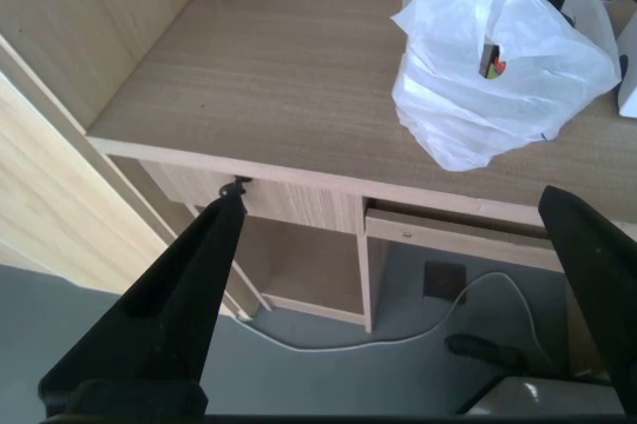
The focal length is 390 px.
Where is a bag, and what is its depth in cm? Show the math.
Pixel: (509, 81)
Edges: (394, 85), (616, 85)
Size in pixels = 616 − 394 = 222 px
True size ≈ 19.5 cm
Depth = focal length × true size / size in pixels = 390 × 19.5 / 222 = 34.3 cm
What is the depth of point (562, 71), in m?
0.318
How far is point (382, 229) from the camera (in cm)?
49.8
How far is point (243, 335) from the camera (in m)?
1.016
